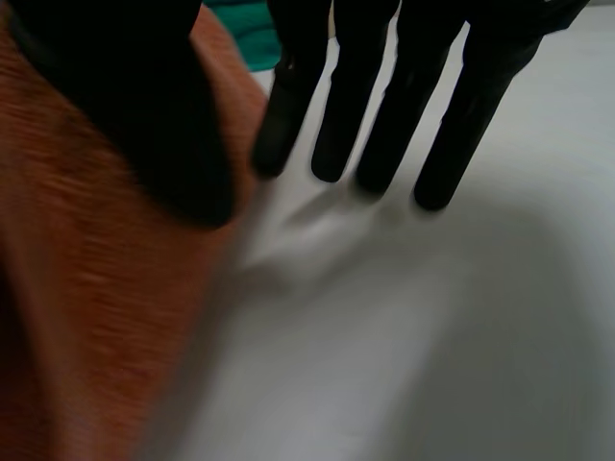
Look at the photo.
What's the z-distance of pixel (589, 73) from the camera? [cm] Tell me briefly.
Estimated at 26 cm.
For this image, determine the depth of pixel (587, 27). [cm] Tell me briefly.
I'd say 37 cm.
Along the viewing direction, how far away is pixel (574, 78)? [cm] Tell me briefly.
26 cm, roughly.
